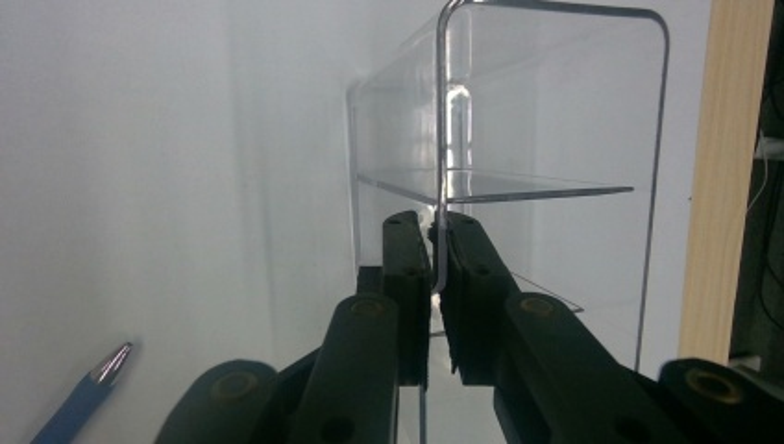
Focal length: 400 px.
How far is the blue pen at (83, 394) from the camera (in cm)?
14.7
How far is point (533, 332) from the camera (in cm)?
6.7
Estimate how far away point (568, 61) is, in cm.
21.8
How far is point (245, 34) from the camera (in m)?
0.164
